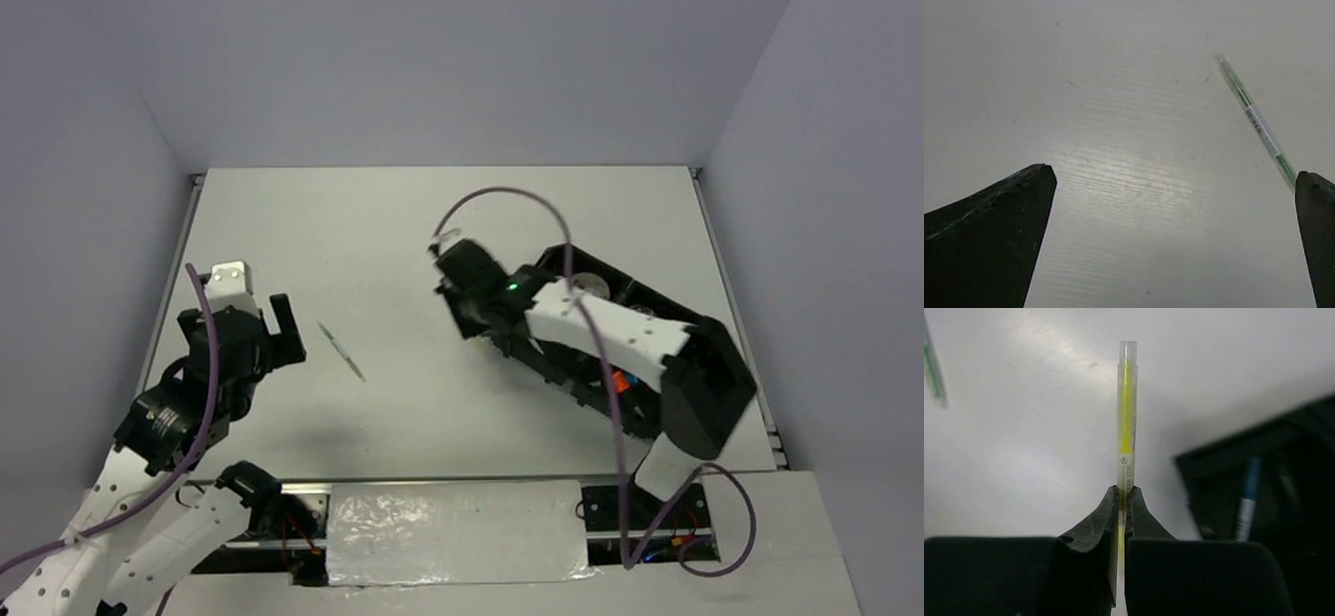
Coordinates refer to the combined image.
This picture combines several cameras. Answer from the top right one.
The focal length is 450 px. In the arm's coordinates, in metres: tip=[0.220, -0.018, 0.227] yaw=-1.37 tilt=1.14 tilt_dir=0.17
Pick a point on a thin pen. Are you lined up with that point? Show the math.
Thin pen: pixel (1258, 123)
Spot straight below the gripper: (1167, 217)
Offset right in the picture ≈ 0.074 m
Offset up in the picture ≈ 0.077 m
Picture right, in the arm's axes = (cos(yaw), sin(yaw)) = (cos(-1.37), sin(-1.37)) = (0.199, -0.980)
Picture up, in the arm's axes = (-sin(yaw), cos(yaw)) = (0.980, 0.199)
Move = offset right × picture right + offset up × picture up = 0.074 × (0.199, -0.980) + 0.077 × (0.980, 0.199) = (0.090, -0.057) m
Target = tip + move = (0.220, -0.018) + (0.090, -0.057) = (0.310, -0.075) m
Length of the move = √(0.090² + (-0.057)²) = 0.107 m
Lined up (within 0.02 m)? 0.107 ≥ 0.02, so no
